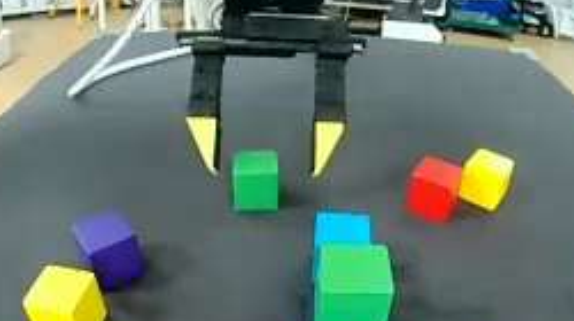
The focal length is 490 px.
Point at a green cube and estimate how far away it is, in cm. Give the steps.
Location: (354, 283)
Edges: (315, 291), (393, 291)
Size in the image = 393 − 315 = 78 px
Physical size ≈ 3.1 cm
Distance = focal length × physical size ÷ size in the image = 490 × 3.1 ÷ 78 = 19.5 cm
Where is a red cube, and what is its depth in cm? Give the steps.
Location: (435, 179)
Edges: (428, 219), (440, 159)
Size in the image = √((440 − 428)² + (219 − 159)²) = 61 px
Physical size ≈ 4.3 cm
Distance = focal length × physical size ÷ size in the image = 490 × 4.3 ÷ 61 = 34.5 cm
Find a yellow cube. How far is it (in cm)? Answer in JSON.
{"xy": [63, 301], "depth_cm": 20.4}
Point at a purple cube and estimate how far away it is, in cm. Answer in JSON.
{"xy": [104, 237], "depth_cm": 24.7}
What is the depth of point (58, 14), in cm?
385.4
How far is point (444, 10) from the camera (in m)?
3.684
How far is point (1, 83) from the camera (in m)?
2.475
